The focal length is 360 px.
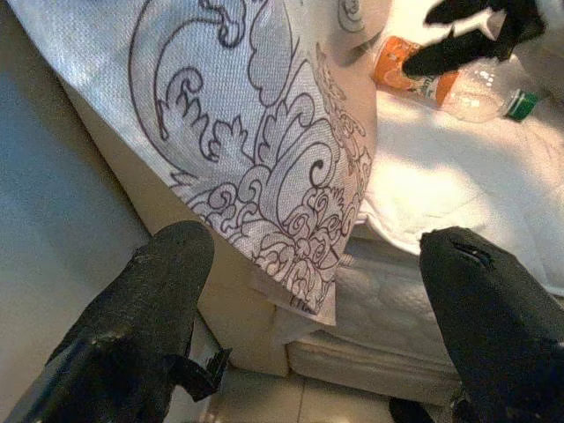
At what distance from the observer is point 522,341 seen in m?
0.061

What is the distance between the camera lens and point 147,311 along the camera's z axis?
6.4 centimetres

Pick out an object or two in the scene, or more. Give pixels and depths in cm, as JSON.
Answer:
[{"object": "green cap", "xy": [522, 105], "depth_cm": 40.7}]

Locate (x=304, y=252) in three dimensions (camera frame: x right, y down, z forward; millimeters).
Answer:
(14, 30, 273)

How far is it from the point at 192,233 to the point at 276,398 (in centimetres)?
81.0

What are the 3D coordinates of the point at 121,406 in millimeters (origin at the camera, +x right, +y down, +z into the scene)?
(-27, 32, 60)

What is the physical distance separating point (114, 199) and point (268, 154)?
17.5 centimetres

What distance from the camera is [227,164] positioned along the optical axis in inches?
7.64

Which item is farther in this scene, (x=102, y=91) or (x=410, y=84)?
(x=410, y=84)

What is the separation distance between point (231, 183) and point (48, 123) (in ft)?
0.433

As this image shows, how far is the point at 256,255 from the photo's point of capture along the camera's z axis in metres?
0.236

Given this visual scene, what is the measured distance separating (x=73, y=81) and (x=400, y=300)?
15.61 inches

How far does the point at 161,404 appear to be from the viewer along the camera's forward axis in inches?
2.77

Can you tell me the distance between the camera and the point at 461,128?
16.75 inches

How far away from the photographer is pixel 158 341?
6.7 centimetres

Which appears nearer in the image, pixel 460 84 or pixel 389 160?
pixel 389 160

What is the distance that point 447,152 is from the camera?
0.406m

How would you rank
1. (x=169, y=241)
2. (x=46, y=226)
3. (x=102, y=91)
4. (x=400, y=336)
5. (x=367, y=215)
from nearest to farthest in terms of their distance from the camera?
(x=169, y=241)
(x=102, y=91)
(x=46, y=226)
(x=367, y=215)
(x=400, y=336)
